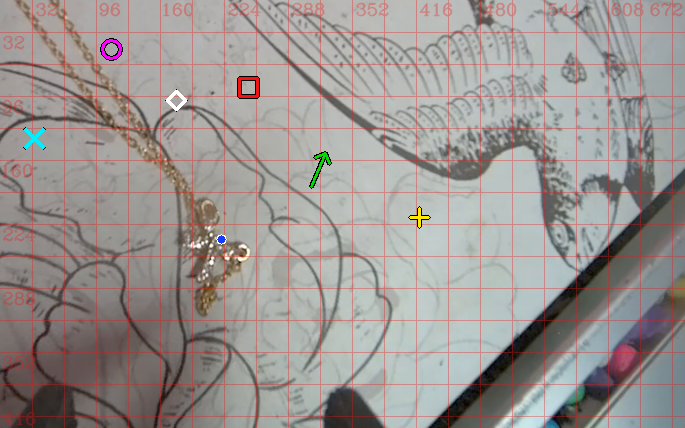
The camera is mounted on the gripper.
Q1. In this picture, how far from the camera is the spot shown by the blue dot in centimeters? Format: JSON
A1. {"value_cm": 13.7}

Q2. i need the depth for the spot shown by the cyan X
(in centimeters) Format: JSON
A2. {"value_cm": 11.7}

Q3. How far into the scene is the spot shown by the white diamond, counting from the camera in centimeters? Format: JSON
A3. {"value_cm": 13.2}

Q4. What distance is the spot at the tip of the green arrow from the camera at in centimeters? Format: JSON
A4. {"value_cm": 15.0}

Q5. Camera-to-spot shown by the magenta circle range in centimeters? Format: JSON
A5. {"value_cm": 12.4}

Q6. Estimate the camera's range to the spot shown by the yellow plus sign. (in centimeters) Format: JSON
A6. {"value_cm": 16.2}

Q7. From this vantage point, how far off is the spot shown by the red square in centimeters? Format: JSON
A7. {"value_cm": 14.0}

